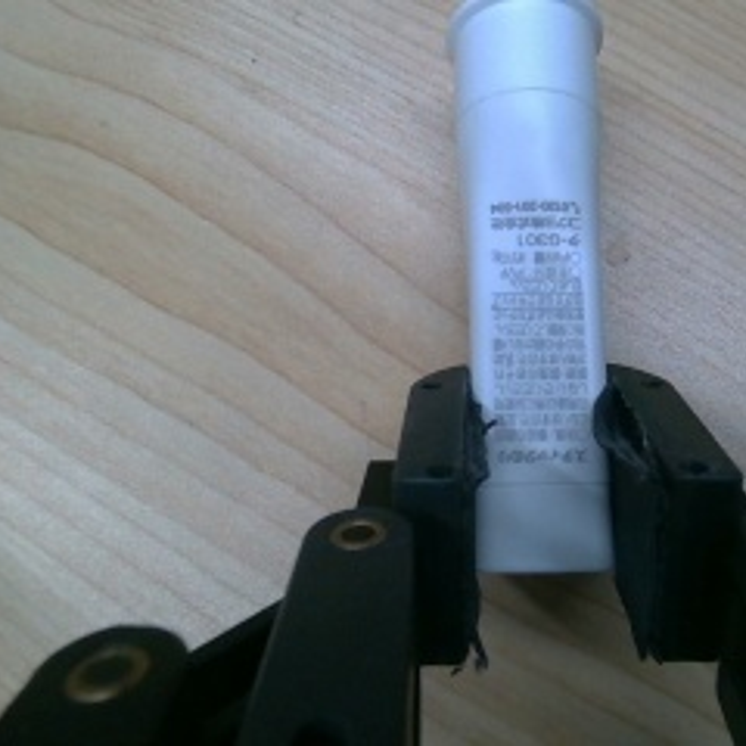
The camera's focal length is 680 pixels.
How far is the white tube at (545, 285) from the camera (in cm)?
8.0
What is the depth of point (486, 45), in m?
0.103
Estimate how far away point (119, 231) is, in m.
0.124
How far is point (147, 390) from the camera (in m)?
0.117
